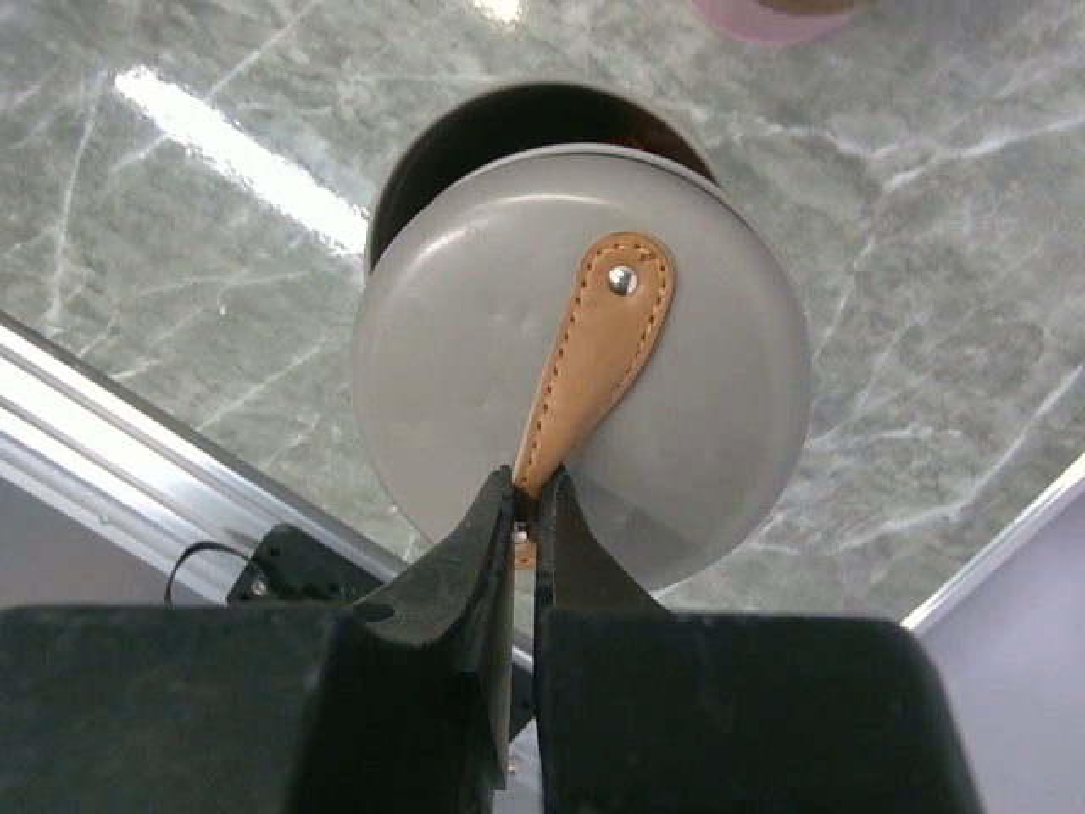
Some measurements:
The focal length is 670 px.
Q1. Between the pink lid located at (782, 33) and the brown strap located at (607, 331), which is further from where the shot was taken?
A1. pink lid

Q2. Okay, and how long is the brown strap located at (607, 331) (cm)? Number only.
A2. 4.7

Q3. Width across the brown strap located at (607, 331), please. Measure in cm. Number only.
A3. 1.7

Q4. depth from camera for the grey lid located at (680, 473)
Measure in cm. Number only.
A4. 14.6

